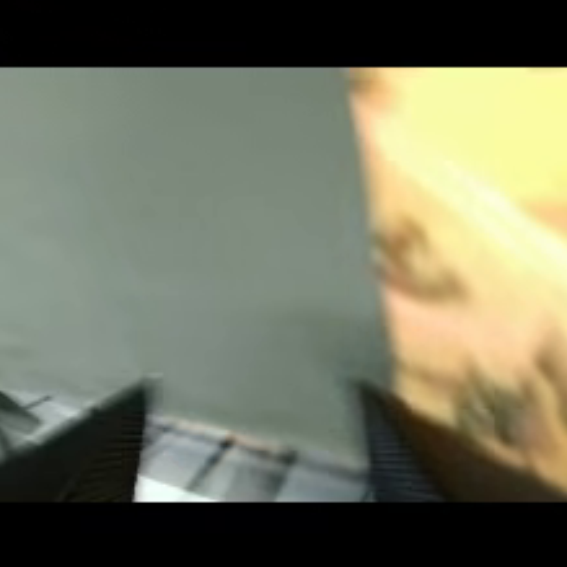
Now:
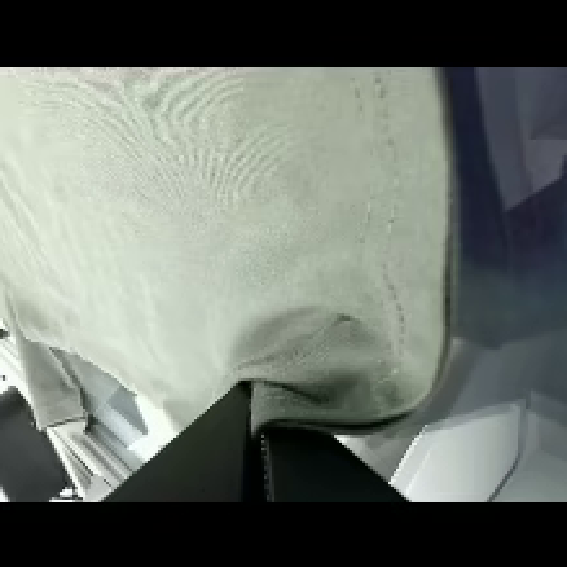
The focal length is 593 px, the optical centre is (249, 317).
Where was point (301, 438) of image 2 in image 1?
on the gripper
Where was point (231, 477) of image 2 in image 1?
on the gripper
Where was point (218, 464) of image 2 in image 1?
on the gripper
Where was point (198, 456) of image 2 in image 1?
on the gripper
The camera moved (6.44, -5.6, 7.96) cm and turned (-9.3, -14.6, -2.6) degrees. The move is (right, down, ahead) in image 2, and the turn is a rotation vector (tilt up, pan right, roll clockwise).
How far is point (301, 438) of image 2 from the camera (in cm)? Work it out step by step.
Same point in image 1: it moves with the camera, so can't triangulate
Depth by eye ≈ 14.8 cm
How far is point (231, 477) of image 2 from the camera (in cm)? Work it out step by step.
Same point in image 1: it moves with the camera, so can't triangulate
Depth by eye ≈ 13.2 cm
